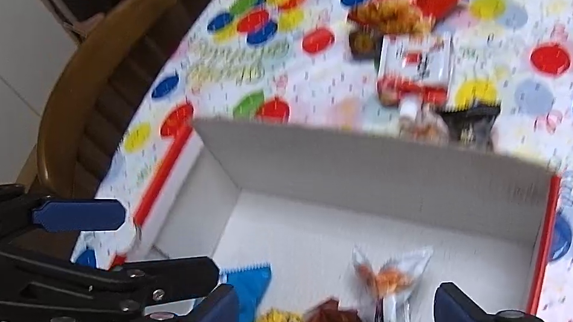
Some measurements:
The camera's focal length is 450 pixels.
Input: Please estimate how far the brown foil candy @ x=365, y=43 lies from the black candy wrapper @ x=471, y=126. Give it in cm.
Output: 15.9
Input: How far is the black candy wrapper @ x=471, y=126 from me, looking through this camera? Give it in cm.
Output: 36.6
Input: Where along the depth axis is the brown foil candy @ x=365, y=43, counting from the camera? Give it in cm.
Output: 45.7
